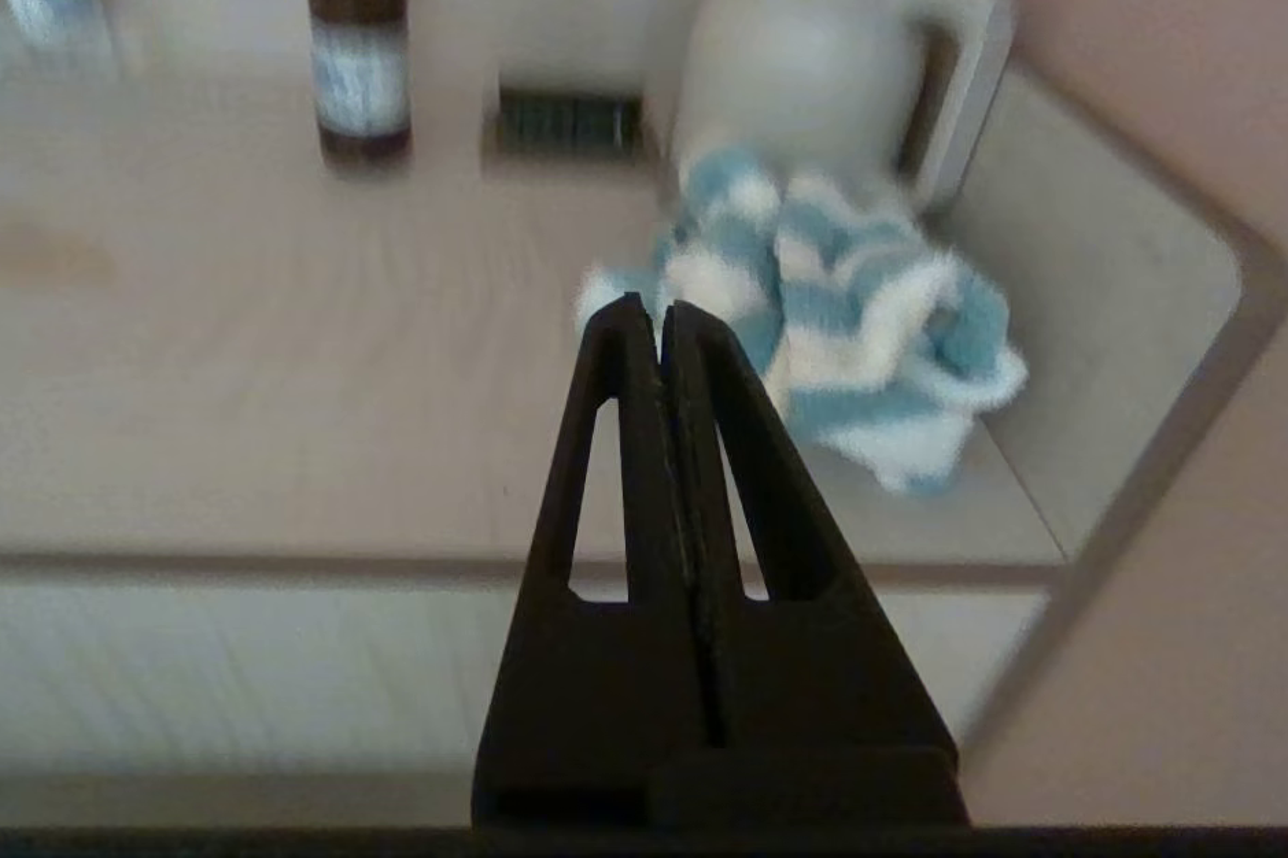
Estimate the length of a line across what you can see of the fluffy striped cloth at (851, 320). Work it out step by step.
Physical span ≈ 17.4 cm
Edge pixels: (671, 225), (1005, 402)
Span in pixels = sqrt((1005 - 671)^2 + (402 - 225)^2) = 378 px
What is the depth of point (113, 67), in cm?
69.7
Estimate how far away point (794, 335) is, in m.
0.36
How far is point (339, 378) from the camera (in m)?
0.44
